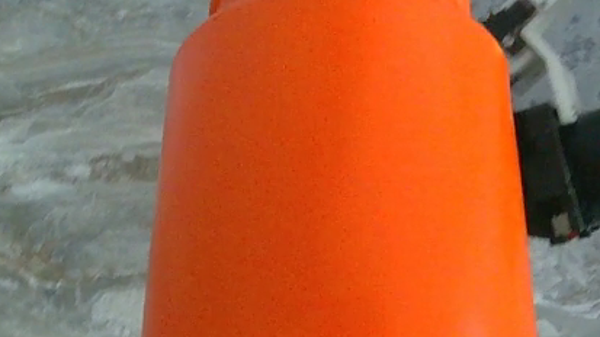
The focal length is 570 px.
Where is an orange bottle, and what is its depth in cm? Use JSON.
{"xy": [339, 265], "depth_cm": 5.9}
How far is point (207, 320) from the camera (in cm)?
6.0
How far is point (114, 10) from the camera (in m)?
0.540
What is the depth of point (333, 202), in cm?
6.1
